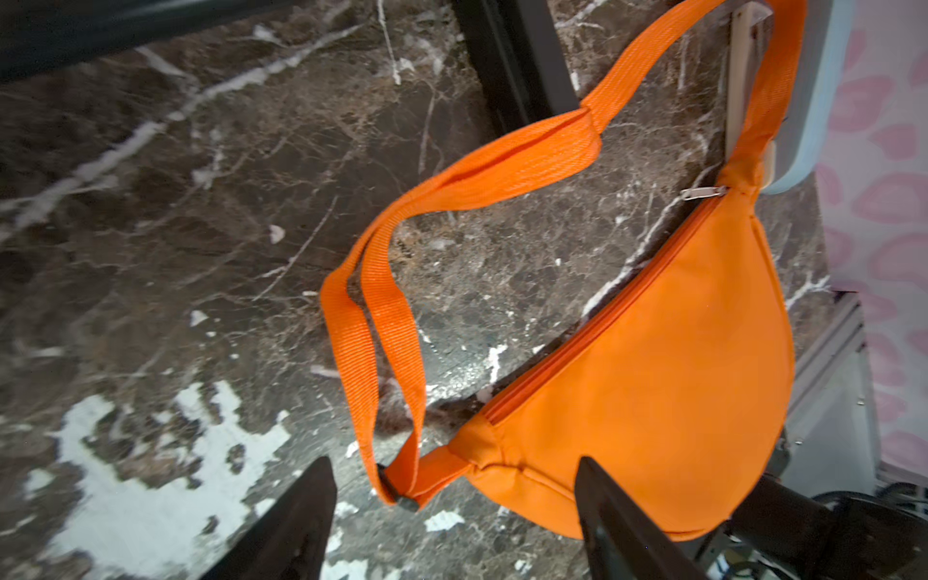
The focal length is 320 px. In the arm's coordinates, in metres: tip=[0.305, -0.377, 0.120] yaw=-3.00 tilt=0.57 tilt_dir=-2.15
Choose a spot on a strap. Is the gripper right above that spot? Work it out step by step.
Strap: at (546, 152)
Where the gripper would land: (385, 371)
Error right in the image ≈ 0.080 m
Error up in the image ≈ 0.115 m
Image right, in the arm's axes = (cos(yaw), sin(yaw)) = (cos(-3.00), sin(-3.00)) = (-0.990, -0.141)
Image up, in the arm's axes = (-sin(yaw), cos(yaw)) = (0.141, -0.990)
Move = error right × image right + error up × image up = 0.080 × (-0.990, -0.141) + 0.115 × (0.141, -0.990) = (-0.063, -0.125) m
New position = tip + move = (0.305, -0.377) + (-0.063, -0.125) = (0.242, -0.502) m
Distance to move = √((-0.063)² + (-0.125)²) = 0.140 m
Lined up (within 0.02 m)? 0.140 ≥ 0.02, so no
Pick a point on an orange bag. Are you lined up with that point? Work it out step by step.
Orange bag: at (662, 393)
Where the gripper would land: (385, 371)
Error right in the image ≈ 0.201 m
Error up in the image ≈ -0.032 m
Image right, in the arm's axes = (cos(yaw), sin(yaw)) = (cos(-3.00), sin(-3.00)) = (-0.990, -0.141)
Image up, in the arm's axes = (-sin(yaw), cos(yaw)) = (0.141, -0.990)
Move = error right × image right + error up × image up = 0.201 × (-0.990, -0.141) + (-0.032) × (0.141, -0.990) = (-0.204, 0.003) m
New position = tip + move = (0.305, -0.377) + (-0.204, 0.003) = (0.101, -0.374) m
Distance to move = √((-0.204)² + 0.003²) = 0.204 m
Lined up (within 0.02 m)? 0.204 ≥ 0.02, so no
